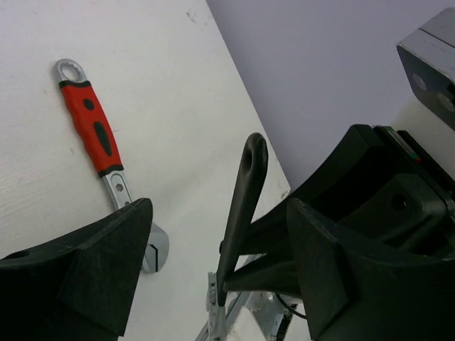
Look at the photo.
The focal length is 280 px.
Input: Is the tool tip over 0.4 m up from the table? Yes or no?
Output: No.
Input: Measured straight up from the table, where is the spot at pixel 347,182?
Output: It's 0.243 m up.
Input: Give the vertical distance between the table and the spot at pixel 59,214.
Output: It's 0.000 m up.
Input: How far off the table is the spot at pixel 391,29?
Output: It's 0.308 m up.
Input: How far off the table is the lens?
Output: It's 0.277 m up.
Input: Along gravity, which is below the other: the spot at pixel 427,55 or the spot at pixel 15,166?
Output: The spot at pixel 15,166 is lower.
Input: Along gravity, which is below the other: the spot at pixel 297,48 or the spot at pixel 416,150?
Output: It's the spot at pixel 297,48.
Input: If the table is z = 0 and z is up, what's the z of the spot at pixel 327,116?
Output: Its height is 0.138 m.
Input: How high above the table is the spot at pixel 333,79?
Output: Its height is 0.178 m.
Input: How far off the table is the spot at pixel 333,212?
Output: It's 0.229 m up.
